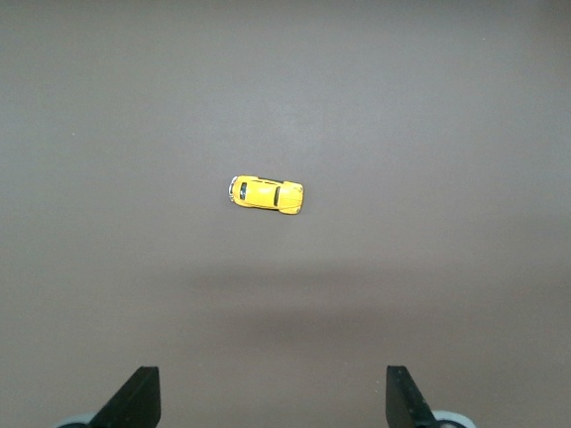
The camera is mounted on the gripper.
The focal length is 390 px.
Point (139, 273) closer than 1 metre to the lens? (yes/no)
Yes.
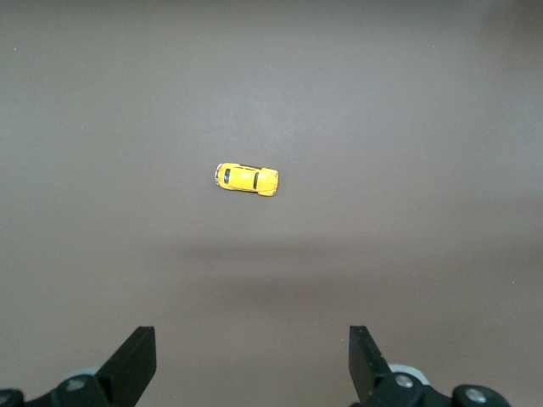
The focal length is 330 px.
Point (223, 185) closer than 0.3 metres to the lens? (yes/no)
No.
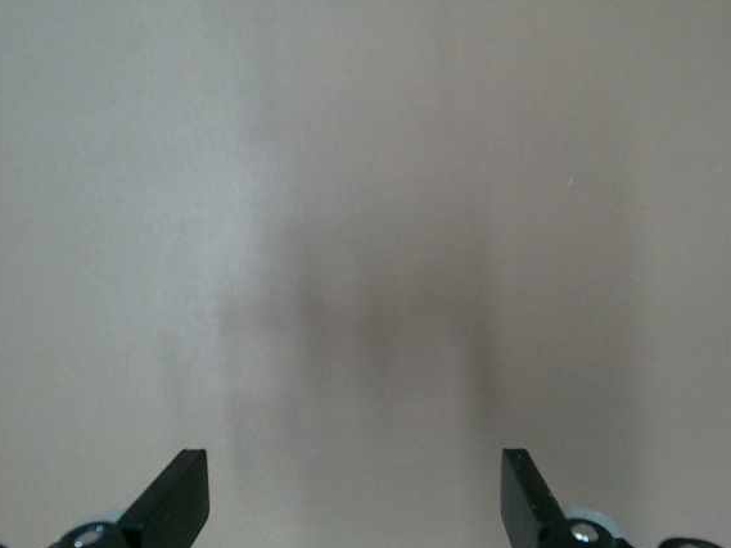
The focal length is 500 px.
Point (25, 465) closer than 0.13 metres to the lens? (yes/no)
No.
